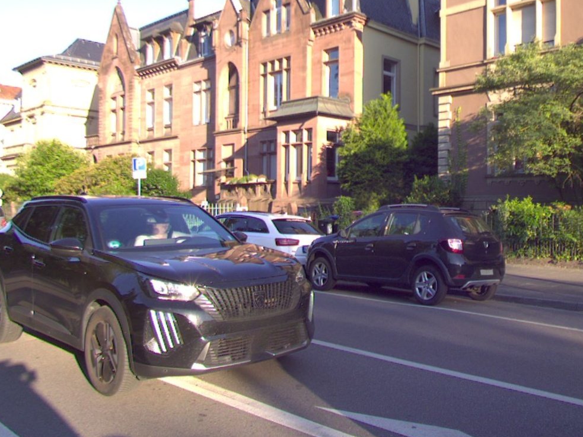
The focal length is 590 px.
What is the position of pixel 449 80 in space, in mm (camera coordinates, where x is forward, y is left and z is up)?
(21321, -5912, 4999)

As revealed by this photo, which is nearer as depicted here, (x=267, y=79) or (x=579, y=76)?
(x=579, y=76)

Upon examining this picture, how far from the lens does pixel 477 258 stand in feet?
30.1

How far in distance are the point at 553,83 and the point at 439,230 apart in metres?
8.59

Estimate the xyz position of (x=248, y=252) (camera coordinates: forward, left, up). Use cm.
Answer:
(561, 38, -30)

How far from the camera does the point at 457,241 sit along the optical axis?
910 cm

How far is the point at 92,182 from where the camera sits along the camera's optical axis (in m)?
35.7

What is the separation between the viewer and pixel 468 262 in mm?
8988

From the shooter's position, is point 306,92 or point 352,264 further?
point 306,92

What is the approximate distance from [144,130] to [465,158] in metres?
26.8

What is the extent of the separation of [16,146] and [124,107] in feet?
76.8

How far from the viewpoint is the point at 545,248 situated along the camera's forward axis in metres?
13.9

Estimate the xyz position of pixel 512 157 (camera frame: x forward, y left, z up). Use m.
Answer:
(16.78, -6.55, 1.75)

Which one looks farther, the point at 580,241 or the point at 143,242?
the point at 580,241

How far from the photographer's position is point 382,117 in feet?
77.4

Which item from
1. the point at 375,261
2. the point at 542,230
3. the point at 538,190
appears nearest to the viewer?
the point at 375,261

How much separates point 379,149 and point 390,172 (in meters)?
1.00

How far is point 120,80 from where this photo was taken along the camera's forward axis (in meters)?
44.4

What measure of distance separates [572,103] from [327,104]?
42.5 feet

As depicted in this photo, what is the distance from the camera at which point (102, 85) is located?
45765 millimetres

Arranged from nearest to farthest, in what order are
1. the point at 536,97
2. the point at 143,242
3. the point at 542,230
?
1. the point at 143,242
2. the point at 542,230
3. the point at 536,97

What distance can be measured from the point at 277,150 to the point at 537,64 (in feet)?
50.3

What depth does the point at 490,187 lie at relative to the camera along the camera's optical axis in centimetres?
2003
